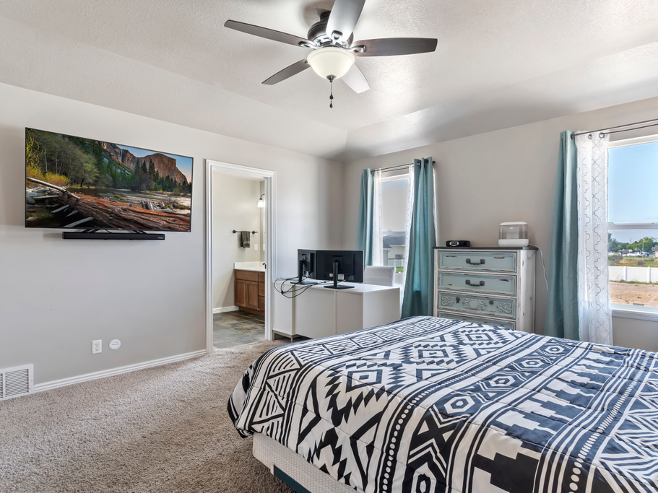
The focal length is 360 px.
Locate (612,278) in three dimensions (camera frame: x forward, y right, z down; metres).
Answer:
(3.28, 2.62, 0.30)

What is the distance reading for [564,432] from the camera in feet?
3.39

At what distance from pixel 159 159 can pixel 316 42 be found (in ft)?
7.10

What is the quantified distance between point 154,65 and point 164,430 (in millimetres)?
2821

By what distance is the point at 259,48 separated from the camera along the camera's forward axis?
2.74 meters

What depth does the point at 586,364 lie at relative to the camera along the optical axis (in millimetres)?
1643

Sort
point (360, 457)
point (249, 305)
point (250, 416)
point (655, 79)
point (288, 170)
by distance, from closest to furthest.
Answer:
point (360, 457) < point (250, 416) < point (655, 79) < point (288, 170) < point (249, 305)

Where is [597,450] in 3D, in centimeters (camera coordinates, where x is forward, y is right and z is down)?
(94, 71, 54)

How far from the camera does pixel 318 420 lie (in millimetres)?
1438

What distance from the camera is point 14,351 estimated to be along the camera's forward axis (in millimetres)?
2949

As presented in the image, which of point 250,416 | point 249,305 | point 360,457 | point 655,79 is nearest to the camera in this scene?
point 360,457

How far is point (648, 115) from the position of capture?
3.07m

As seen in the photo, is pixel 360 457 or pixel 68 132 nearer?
pixel 360 457

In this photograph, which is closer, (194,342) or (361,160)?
(194,342)

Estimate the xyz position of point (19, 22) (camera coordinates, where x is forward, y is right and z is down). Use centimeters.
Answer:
(249, -208, -151)

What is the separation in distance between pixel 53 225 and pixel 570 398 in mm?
3671

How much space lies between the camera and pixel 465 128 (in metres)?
4.08

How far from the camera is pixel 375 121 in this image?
4.34 metres

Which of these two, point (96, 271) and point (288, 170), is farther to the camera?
point (288, 170)

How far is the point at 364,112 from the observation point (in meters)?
4.03

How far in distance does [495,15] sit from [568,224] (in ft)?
6.62

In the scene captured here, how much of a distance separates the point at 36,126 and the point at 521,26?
3778 mm

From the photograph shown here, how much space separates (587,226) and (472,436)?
10.1 feet
